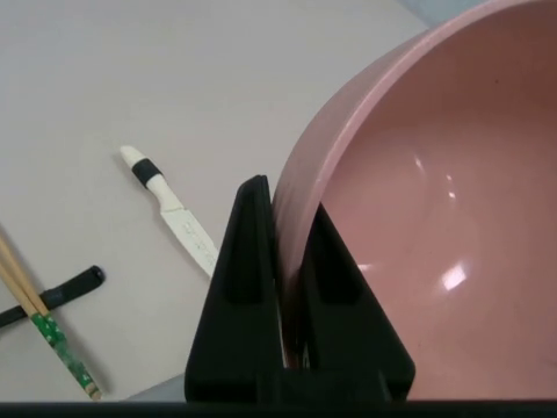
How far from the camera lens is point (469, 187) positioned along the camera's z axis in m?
0.179

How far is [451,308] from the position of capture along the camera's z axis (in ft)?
0.591

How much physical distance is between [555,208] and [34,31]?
0.623 meters

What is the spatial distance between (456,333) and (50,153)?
40.7 centimetres

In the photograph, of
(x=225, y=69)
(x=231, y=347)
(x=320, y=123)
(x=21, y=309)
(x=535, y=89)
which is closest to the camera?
(x=231, y=347)

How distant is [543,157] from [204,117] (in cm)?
38.8

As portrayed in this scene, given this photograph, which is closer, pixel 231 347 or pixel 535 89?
pixel 231 347

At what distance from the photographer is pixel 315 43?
0.673 m

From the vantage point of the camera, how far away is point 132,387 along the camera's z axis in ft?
0.919

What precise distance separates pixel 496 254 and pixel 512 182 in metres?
0.033

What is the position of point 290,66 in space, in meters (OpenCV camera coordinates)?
(0.017, -0.224, 0.608)

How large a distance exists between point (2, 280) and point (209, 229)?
185 mm

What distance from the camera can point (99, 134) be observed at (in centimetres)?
42.4

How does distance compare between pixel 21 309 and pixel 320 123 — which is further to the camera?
pixel 21 309

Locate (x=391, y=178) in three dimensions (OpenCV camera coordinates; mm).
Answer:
(49, -13, 172)

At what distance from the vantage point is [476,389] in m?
0.162

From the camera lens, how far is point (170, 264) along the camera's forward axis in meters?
0.349

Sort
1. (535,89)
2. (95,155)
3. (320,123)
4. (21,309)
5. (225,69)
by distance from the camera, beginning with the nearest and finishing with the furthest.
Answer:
(320,123), (535,89), (21,309), (95,155), (225,69)

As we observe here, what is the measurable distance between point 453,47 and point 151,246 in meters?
0.301

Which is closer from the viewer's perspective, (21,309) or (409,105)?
(409,105)

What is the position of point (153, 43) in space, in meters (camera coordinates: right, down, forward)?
(-0.187, -0.246, 0.558)

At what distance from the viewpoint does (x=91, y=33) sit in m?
0.539

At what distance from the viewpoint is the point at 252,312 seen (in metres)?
0.077
